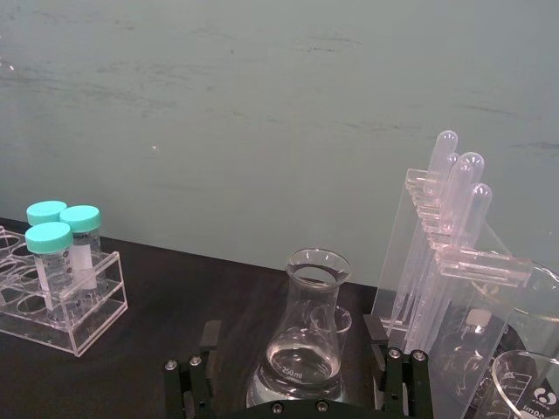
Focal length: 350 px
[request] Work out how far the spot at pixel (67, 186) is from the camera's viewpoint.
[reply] approximately 82.3 centimeters
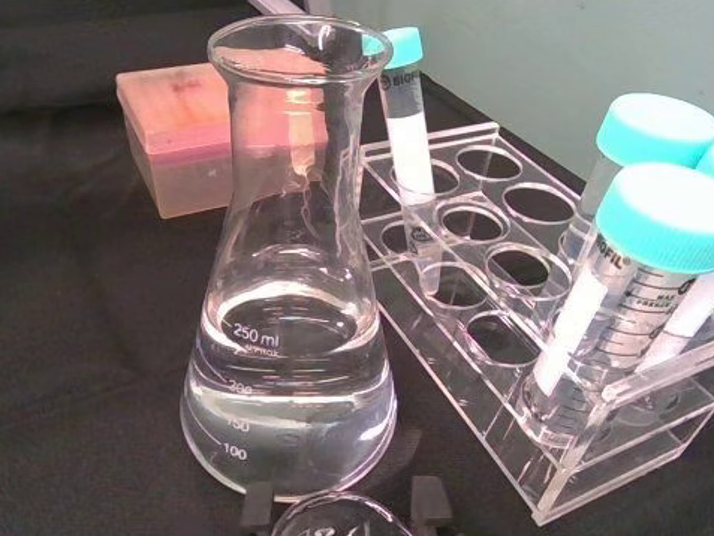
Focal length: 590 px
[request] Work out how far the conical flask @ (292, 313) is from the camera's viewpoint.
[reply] approximately 17.5 centimeters
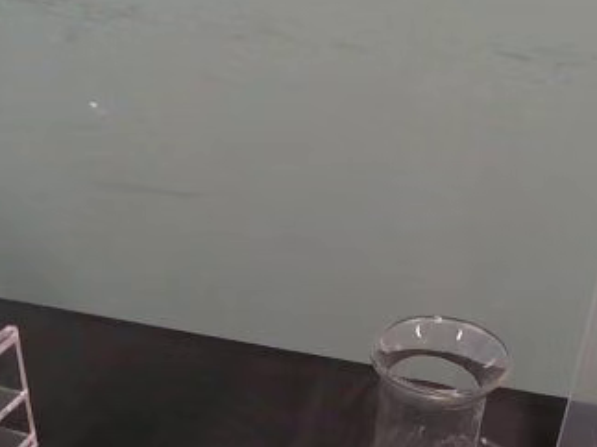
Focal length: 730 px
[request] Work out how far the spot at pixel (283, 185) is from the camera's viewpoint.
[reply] approximately 73.4 centimeters
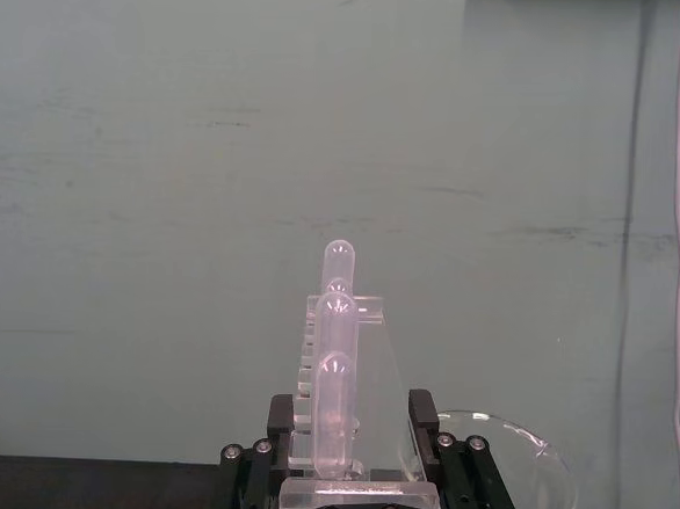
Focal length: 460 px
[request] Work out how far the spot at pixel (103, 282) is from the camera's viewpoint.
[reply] approximately 62.2 centimeters
